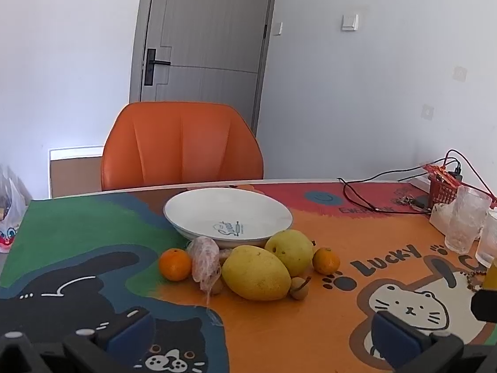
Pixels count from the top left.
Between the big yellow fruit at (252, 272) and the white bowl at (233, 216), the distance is 23 centimeters.
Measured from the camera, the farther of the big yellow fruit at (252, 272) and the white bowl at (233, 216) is the white bowl.
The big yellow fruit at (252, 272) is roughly 8 centimeters across.
